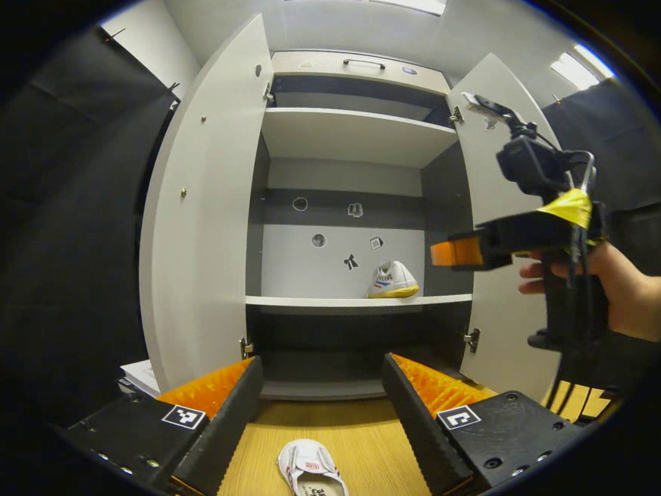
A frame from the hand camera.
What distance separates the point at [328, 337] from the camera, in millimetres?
672
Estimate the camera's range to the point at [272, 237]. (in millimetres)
705
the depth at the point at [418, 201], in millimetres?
737
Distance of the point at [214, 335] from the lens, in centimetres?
27.4
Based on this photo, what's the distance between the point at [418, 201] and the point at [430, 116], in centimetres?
32.8
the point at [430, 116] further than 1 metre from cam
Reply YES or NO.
NO
